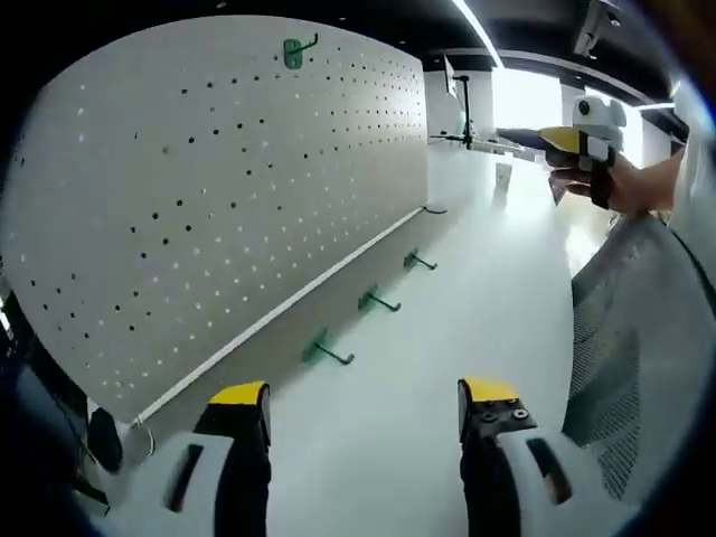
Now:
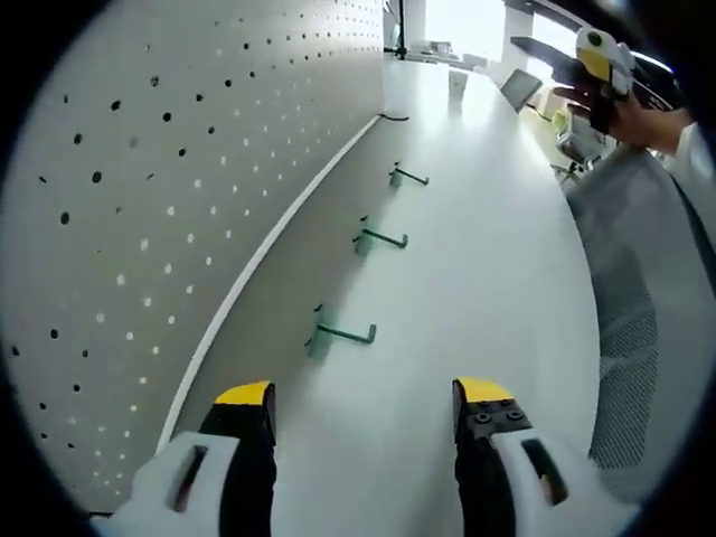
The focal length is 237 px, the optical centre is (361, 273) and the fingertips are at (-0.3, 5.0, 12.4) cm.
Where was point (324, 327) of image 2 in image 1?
[320, 346]
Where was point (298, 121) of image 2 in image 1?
[340, 210]
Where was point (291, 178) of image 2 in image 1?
[318, 258]
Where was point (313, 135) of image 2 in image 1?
[354, 222]
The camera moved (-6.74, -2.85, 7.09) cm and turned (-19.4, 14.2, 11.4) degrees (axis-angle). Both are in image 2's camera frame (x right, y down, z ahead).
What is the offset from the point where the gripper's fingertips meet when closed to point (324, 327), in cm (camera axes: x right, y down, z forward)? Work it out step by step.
Match in image 1: (320, 346)
Lens distortion: small
With the camera's turn undone = (320, 346) rotated by (19.4, -14.2, -11.4) degrees = (267, 278)
Disparity in x = 267 - 324 = -57 px
Pixels from centre = 267 - 361 = -94 px
Depth = (focal length * move right - pixels from centre * move ahead) / disparity = (237 * (-6.74) - (-94) * 7.09) / (-57) = (-1597.38 - (-666.46)) / (-57) = -930.92 / (-57) = 16.3 cm
Right of the camera = (x - centre x) * depth / focal length = (324 - 361) * 16.3 / 237 = -2.5 cm
Down from the camera = (y - centre y) * depth / focal length = (327 - 273) * 16.3 / 237 = 3.7 cm
Offset = (right, down, depth) - fingertips = (-2.5, 3.7, 16.3) - (-0.3, 5.0, 12.4) = (-2.2, -1.3, 3.9) cm
Would the fingertips close on that exact spot? no
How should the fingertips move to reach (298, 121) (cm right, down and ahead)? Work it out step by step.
Match in image 1: (340, 210)
Lens distortion: too large to triangulate
Depth: about 19.1 cm
Right of the camera: about -6.2 cm
Down from the camera: about -14.9 cm
Offset = (right, down, depth) - fingertips = (-6.2, -14.9, 19.1) - (-0.3, 5.0, 12.4) = (-5.9, -19.9, 6.7) cm
Would the fingertips close on that exact spot? no
